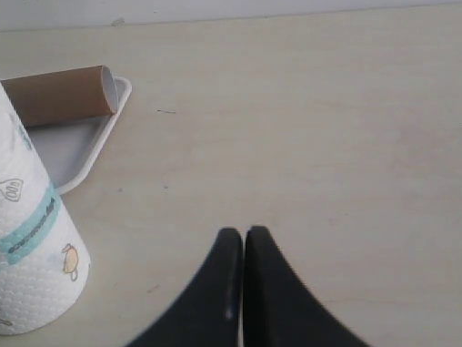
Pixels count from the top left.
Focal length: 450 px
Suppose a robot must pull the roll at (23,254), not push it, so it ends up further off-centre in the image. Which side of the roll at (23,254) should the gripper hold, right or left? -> Left
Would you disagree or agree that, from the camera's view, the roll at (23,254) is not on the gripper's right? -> Agree
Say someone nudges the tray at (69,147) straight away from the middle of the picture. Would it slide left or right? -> Left
